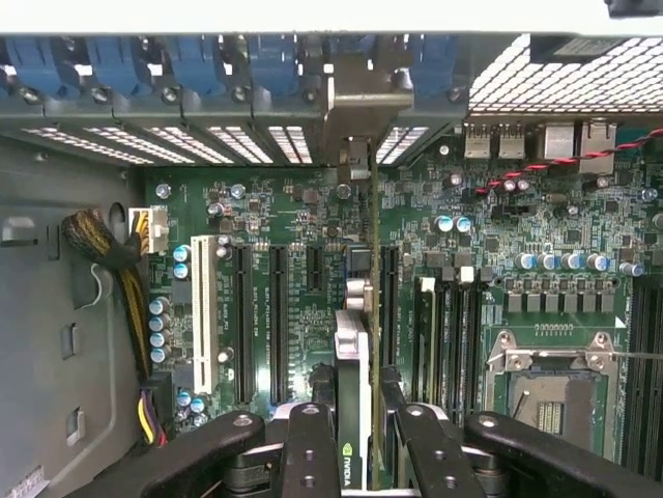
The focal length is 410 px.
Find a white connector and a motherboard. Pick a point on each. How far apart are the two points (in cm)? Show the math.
White connector: at (157, 213), depth ≈ 21.3 cm
Motherboard: at (508, 280), depth ≈ 22.9 cm
Gap across the image ≈ 19.4 cm
Depth gap = 22.9 - 21.3 = 1.6 cm
Distance = sqrt(gap across the image^2 + depth gap^2) = sqrt(19.4^2 + 1.6^2) = 19.5 cm
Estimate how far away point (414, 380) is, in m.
0.23
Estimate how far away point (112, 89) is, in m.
0.12
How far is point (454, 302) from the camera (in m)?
0.23
